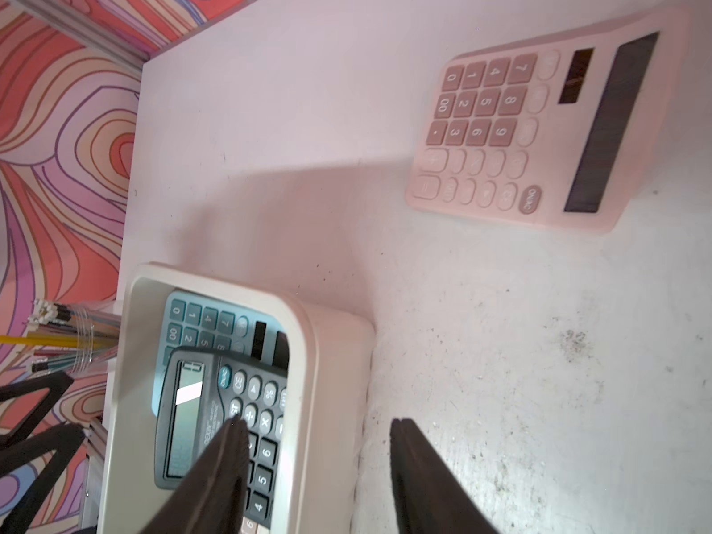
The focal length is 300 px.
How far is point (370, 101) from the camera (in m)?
0.32
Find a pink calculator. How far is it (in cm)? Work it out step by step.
Location: (545, 120)
Opposite edges: (528, 224), (559, 33)
Apparent span = √((559 - 528)² + (224 - 33)²) = 193 px
Actual span ≈ 13.0 cm
Distance = focal length · actual span / apparent span = 300 · 13.0 / 193 = 20.2 cm
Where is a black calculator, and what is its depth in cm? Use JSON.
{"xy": [218, 384], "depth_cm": 25.1}
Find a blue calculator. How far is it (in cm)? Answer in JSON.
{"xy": [206, 323], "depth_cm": 28.5}
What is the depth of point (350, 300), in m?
0.31
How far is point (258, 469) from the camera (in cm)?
23.9
